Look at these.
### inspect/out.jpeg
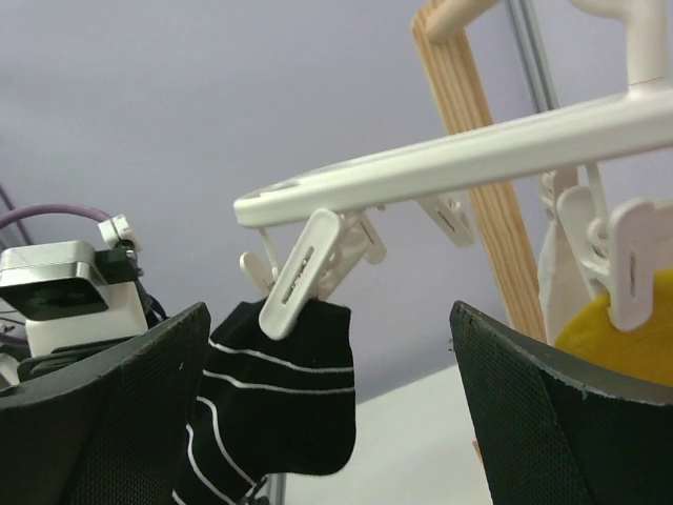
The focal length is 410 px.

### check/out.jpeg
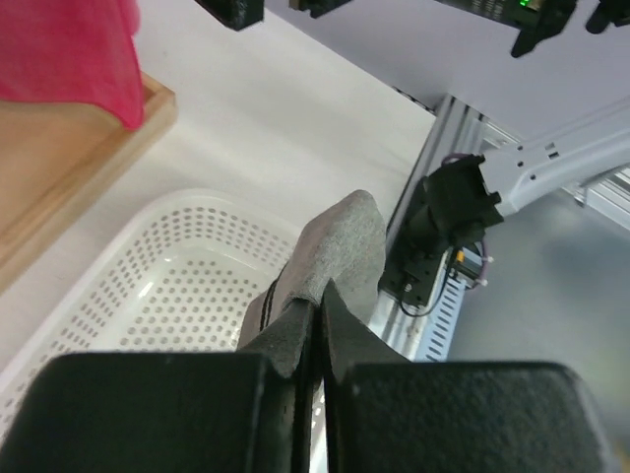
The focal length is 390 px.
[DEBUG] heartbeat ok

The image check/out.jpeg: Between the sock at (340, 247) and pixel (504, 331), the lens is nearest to the sock at (340, 247).
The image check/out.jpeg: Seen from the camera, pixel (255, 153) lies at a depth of 20 inches.
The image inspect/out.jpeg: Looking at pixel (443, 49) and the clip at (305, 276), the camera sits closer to the clip at (305, 276).
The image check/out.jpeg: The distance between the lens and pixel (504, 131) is 27 inches.
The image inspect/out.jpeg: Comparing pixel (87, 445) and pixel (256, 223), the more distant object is pixel (256, 223).
